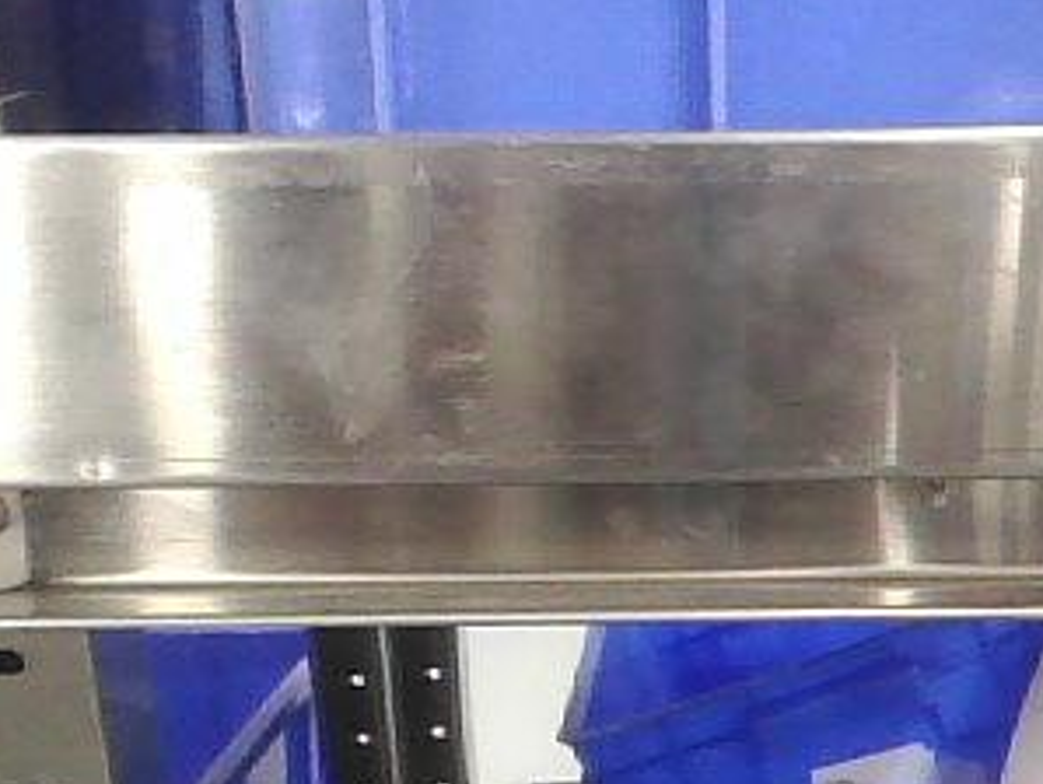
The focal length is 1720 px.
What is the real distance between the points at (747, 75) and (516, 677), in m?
1.839
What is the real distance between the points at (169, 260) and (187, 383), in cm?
2.4
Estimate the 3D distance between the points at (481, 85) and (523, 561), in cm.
10.3
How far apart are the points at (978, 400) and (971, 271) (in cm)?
2.6
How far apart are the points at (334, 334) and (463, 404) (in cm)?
2.9
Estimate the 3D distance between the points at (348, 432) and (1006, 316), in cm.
13.5
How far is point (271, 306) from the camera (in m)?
0.344
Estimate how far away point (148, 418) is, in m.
0.350
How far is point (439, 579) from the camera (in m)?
0.391
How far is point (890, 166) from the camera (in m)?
0.338
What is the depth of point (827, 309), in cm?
34.5
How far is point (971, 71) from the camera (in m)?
0.346
